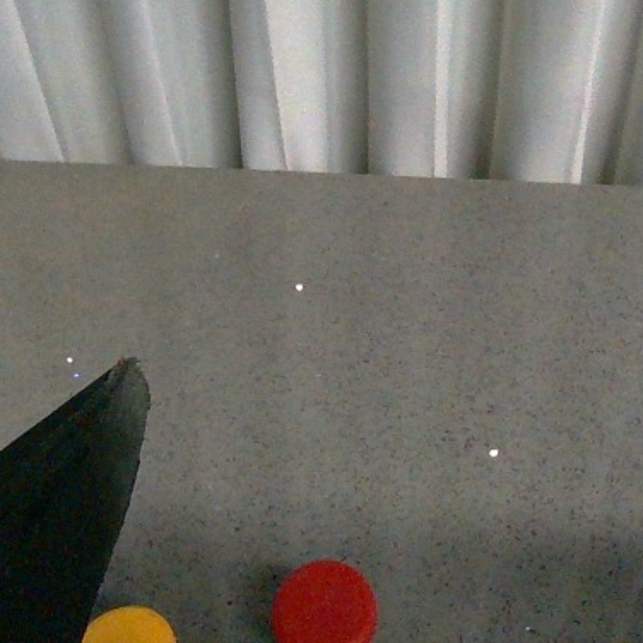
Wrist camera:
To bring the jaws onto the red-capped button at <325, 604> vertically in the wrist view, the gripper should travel 169 mm down.
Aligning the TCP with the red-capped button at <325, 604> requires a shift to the left.
